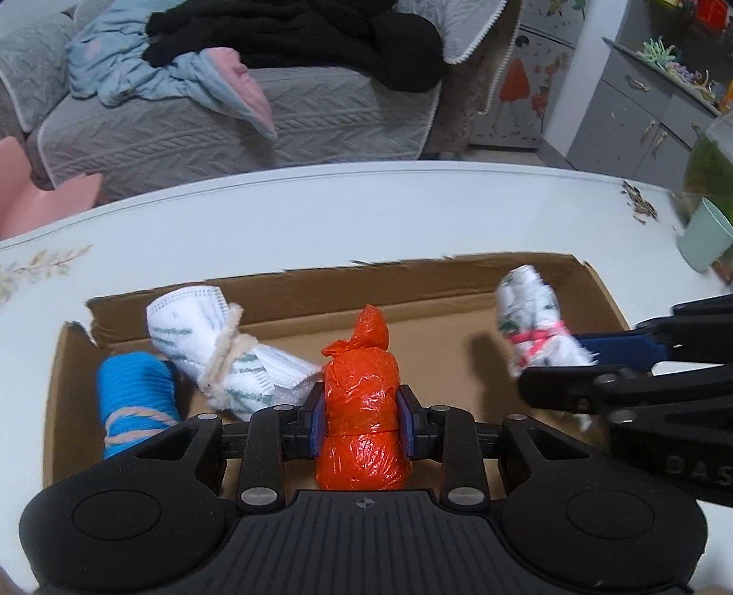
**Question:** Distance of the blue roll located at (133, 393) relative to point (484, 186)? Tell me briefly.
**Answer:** About 32.1 centimetres apart.

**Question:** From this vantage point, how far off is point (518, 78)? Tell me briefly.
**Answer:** Close to 104.3 centimetres.

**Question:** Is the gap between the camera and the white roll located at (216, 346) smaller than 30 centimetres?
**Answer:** yes

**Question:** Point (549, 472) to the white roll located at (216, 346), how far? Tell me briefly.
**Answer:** Around 13.3 centimetres.

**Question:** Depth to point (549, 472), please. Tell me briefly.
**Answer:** Roughly 6.0 centimetres from the viewpoint.

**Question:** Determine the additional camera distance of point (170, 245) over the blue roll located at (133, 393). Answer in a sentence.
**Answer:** Point (170, 245) sits 10.2 centimetres further back.

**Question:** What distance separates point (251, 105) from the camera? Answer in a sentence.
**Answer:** The depth is 69.6 centimetres.

